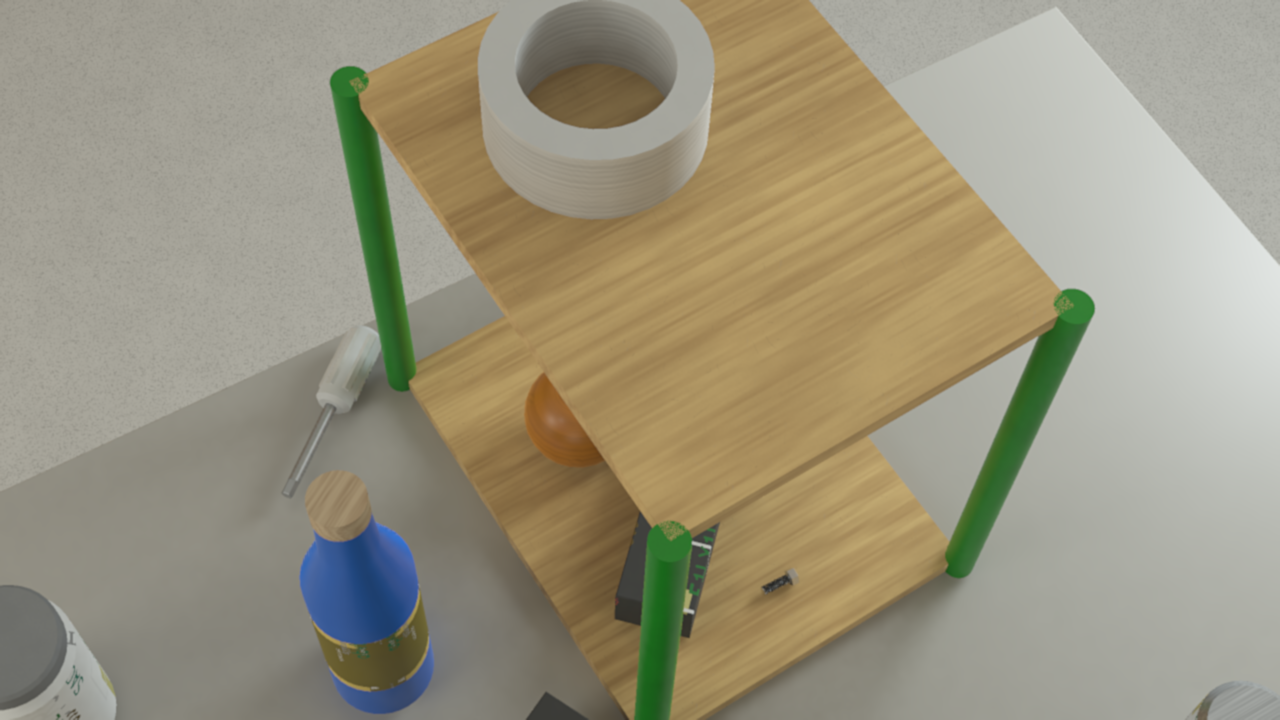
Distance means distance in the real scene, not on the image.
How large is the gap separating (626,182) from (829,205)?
0.102 m

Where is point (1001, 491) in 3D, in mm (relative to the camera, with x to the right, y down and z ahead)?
(198, 72, 1003)

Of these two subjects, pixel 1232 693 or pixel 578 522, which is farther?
pixel 578 522

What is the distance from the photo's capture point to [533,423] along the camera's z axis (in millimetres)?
1093

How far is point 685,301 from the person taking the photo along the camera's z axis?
0.845 meters

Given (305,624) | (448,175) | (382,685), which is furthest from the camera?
(305,624)

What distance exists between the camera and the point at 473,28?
0.920 m

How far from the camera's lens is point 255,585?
1.097m

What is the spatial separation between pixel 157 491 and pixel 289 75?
4.674 feet

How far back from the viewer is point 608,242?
860mm

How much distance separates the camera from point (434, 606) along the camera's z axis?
43.03 inches

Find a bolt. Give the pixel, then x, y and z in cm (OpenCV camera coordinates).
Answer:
(781, 581), at (8.4, 13.2, 108.7)

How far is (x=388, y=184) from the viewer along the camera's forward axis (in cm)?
237.8

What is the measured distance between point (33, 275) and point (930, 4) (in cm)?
125.6

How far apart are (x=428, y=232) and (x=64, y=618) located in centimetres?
140.2

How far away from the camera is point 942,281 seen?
2.803 ft

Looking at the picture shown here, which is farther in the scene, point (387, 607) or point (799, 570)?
point (799, 570)

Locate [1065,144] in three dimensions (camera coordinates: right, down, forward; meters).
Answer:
(0.296, -0.150, 1.273)
